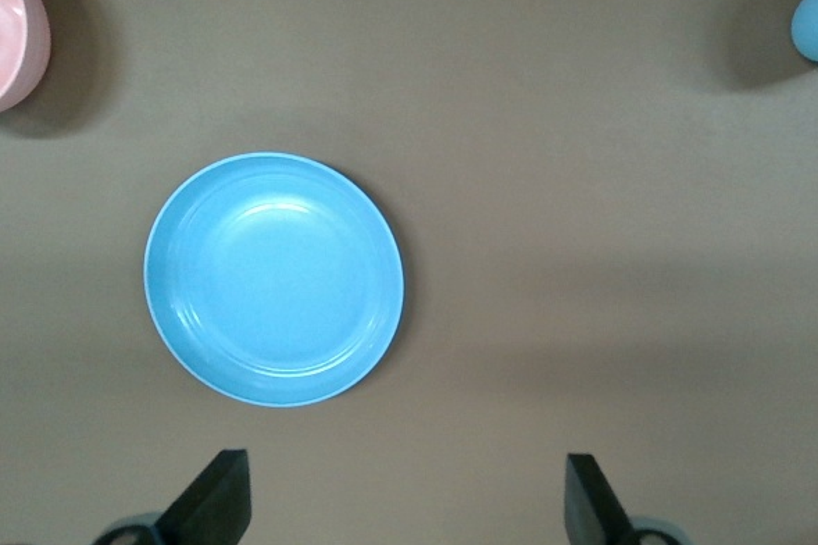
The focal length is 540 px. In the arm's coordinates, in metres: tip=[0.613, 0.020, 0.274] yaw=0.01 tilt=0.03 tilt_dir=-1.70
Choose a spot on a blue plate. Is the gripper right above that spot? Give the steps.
Blue plate: at (275, 275)
Going straight down, the gripper lands at: (432, 294)
Offset right in the image ≈ -0.125 m
Offset up in the image ≈ 0.018 m
Image right, in the arm's axes = (cos(yaw), sin(yaw)) = (cos(0.01), sin(0.01)) = (1.000, 0.010)
Image up, in the arm's axes = (-sin(yaw), cos(yaw)) = (-0.010, 1.000)
Move = offset right × image right + offset up × image up = -0.125 × (1.000, 0.010) + 0.018 × (-0.010, 1.000) = (-0.125, 0.017) m
New position = tip + move = (0.613, 0.020) + (-0.125, 0.017) = (0.488, 0.037) m
Distance to move = √((-0.125)² + 0.017²) = 0.126 m
Lined up (within 0.02 m)? 0.126 ≥ 0.02, so no
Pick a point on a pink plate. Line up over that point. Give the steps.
Pink plate: at (22, 39)
Going straight down, the gripper lands at: (432, 294)
Offset right in the image ≈ -0.261 m
Offset up in the image ≈ 0.185 m
Image right, in the arm's axes = (cos(yaw), sin(yaw)) = (cos(0.01), sin(0.01)) = (1.000, 0.010)
Image up, in the arm's axes = (-sin(yaw), cos(yaw)) = (-0.010, 1.000)
Move = offset right × image right + offset up × image up = -0.261 × (1.000, 0.010) + 0.185 × (-0.010, 1.000) = (-0.263, 0.182) m
New position = tip + move = (0.613, 0.020) + (-0.263, 0.182) = (0.350, 0.202) m
Distance to move = √((-0.263)² + 0.182²) = 0.320 m
Lined up before the move (within 0.02 m)? 0.320 ≥ 0.02, so no
